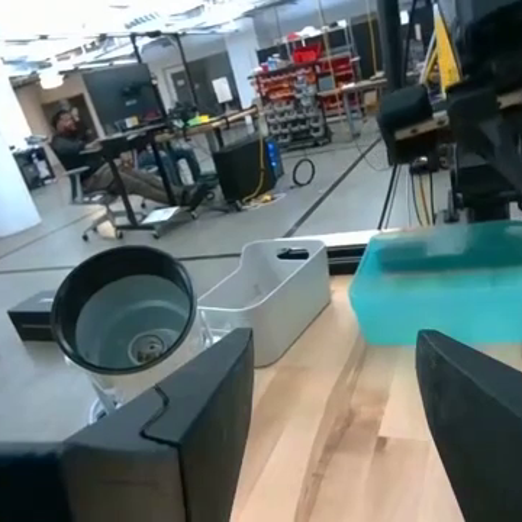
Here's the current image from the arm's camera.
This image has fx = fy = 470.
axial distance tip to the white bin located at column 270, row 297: 38.6cm
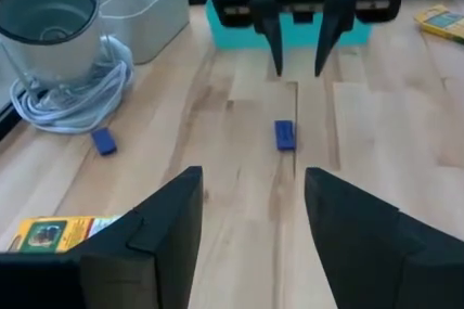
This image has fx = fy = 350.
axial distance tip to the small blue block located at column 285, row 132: 26.2cm
